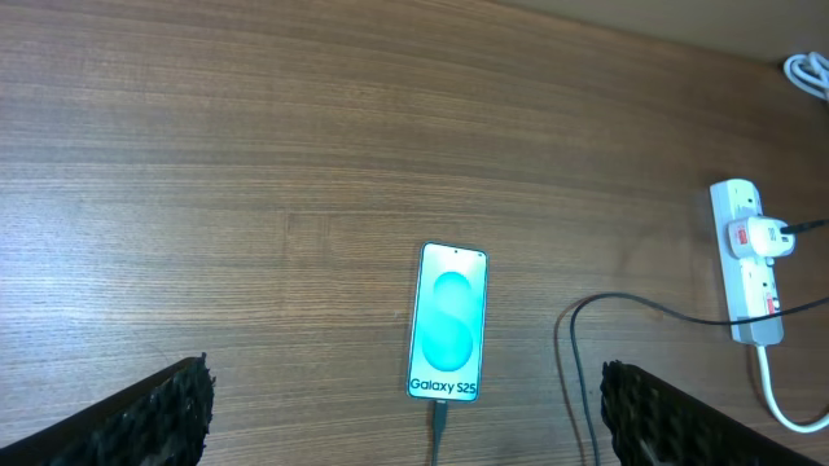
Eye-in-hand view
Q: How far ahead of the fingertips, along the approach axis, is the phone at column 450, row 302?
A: about 0.266 meters
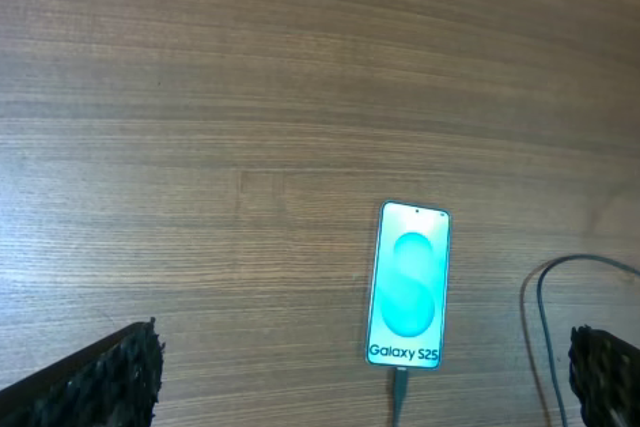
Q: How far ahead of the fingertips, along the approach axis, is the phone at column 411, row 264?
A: about 0.266 meters
